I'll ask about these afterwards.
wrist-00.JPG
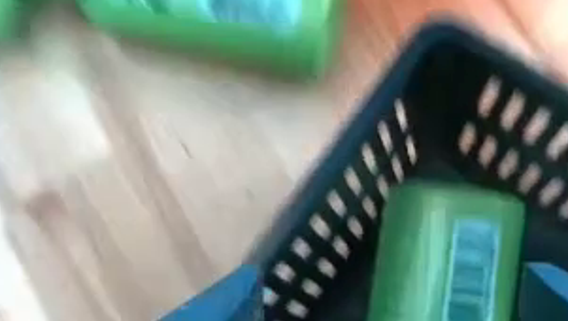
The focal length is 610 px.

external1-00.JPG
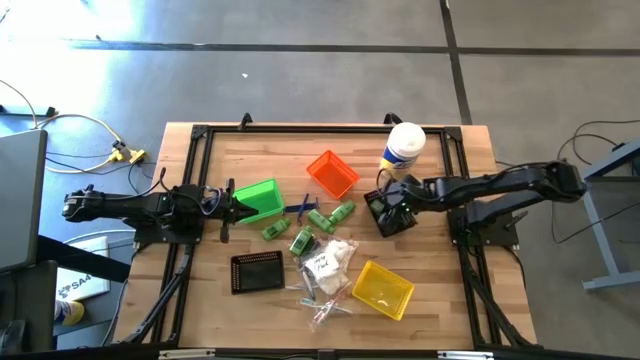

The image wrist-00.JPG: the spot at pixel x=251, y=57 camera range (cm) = 18.8
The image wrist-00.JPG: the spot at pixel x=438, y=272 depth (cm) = 14.4
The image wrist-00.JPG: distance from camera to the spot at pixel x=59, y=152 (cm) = 20.8
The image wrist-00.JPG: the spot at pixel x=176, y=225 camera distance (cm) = 19.5
